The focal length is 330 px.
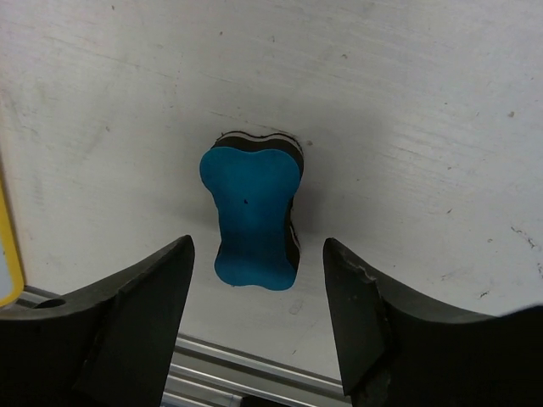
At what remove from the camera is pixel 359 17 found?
0.111 m

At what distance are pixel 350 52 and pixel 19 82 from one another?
14.2 centimetres

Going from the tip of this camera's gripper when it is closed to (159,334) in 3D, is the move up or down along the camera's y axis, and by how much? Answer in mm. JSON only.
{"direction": "down", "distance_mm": 25}

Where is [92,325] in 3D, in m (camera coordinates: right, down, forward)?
(-0.037, 0.024, 0.068)

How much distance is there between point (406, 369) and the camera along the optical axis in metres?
0.062

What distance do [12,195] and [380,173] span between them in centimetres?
19.4

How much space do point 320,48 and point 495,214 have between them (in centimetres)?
10.1

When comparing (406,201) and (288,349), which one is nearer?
(406,201)

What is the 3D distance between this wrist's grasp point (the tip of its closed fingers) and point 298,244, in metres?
0.024

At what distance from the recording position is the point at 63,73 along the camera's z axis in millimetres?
139

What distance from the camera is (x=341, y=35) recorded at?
4.52 inches

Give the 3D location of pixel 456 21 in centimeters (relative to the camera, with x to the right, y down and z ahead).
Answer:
(6.0, -6.1, 10.7)

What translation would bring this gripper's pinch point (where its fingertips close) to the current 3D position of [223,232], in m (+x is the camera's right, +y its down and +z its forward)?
(-0.015, -0.006, -0.004)

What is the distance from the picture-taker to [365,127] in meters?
0.131

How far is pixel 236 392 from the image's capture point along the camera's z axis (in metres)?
0.257

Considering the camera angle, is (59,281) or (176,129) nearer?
(176,129)

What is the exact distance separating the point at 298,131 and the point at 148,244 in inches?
4.17

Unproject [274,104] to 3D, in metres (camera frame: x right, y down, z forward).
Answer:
(0.001, -0.041, 0.131)

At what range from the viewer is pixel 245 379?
244 mm

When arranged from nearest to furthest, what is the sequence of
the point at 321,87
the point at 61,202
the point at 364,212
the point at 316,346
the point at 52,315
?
the point at 52,315 → the point at 321,87 → the point at 364,212 → the point at 61,202 → the point at 316,346

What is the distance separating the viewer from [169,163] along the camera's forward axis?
154 mm

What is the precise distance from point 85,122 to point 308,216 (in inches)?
4.37

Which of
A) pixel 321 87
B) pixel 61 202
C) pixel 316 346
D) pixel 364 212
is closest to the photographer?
pixel 321 87

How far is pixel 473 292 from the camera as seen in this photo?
165 millimetres

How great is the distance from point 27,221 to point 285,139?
6.35 inches

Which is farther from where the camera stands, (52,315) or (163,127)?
(163,127)

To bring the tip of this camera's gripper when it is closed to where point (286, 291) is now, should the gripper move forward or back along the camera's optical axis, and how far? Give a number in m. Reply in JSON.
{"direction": "forward", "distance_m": 0.037}
